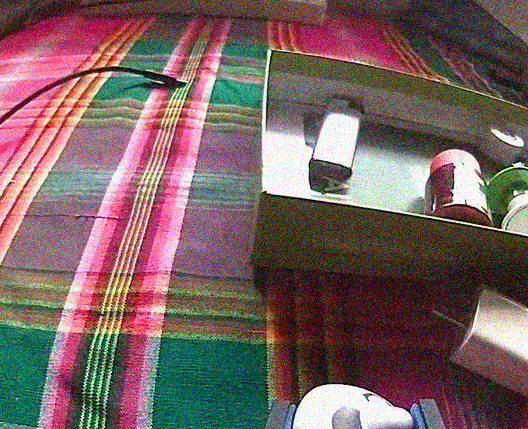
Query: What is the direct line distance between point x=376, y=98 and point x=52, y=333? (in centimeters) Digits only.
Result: 22.8
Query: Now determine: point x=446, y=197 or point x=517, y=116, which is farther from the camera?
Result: point x=517, y=116
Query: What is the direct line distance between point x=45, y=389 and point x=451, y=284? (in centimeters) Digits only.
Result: 16.4
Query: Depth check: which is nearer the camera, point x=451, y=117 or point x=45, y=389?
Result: point x=45, y=389
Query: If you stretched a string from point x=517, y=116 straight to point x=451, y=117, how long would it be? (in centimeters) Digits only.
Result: 5.2
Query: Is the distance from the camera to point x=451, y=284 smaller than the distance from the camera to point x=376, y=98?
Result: yes
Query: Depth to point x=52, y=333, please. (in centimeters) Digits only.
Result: 13.9
